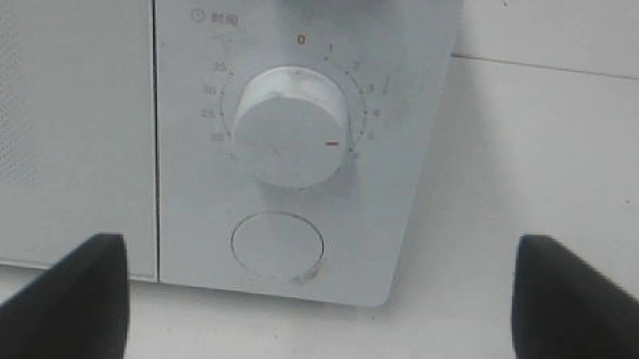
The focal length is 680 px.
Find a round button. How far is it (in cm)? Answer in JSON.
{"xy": [277, 246], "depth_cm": 26.2}
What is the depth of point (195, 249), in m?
0.265
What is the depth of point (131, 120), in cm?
23.4
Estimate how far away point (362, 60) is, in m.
0.216
